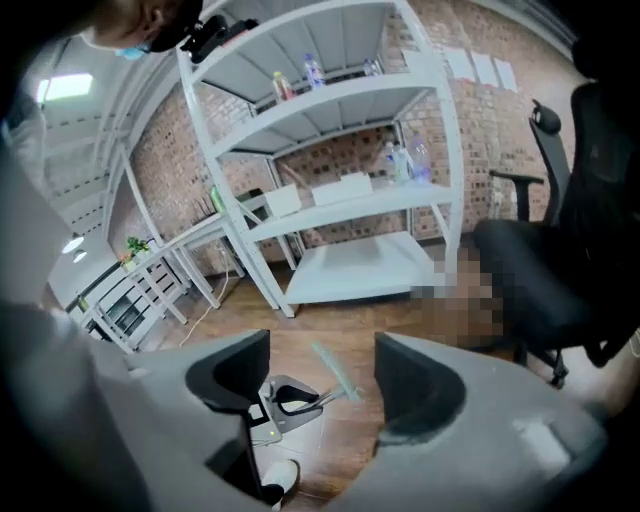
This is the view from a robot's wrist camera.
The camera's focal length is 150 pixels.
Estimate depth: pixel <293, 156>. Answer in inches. approx. 39 inches
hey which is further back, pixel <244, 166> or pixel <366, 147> pixel <244, 166>
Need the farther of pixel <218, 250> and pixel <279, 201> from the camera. pixel <218, 250>
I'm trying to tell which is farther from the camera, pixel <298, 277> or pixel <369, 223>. pixel <369, 223>
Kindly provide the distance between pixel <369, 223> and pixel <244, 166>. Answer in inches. approx. 45 inches
